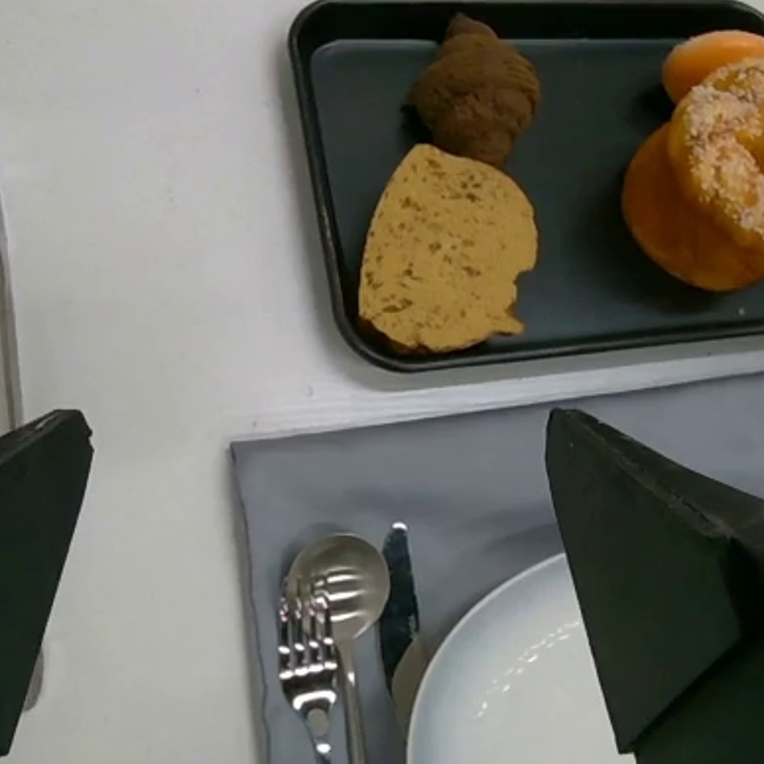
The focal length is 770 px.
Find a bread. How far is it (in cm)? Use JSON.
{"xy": [451, 237], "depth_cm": 40.7}
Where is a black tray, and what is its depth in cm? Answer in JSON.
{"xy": [597, 296], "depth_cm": 44.4}
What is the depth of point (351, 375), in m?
0.40
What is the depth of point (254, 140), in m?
0.44
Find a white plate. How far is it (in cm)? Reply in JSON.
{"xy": [509, 723], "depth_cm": 34.6}
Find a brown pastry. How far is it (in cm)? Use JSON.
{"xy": [475, 95], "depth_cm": 43.3}
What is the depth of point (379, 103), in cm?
46.8
